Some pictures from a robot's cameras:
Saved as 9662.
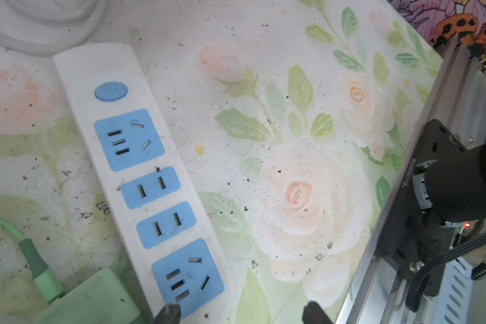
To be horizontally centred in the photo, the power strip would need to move right.
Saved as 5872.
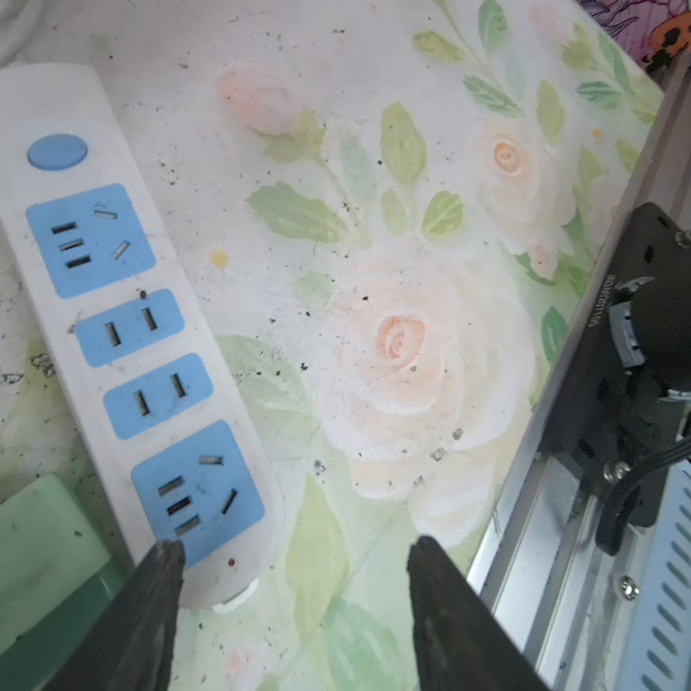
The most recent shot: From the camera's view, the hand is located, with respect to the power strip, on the right.
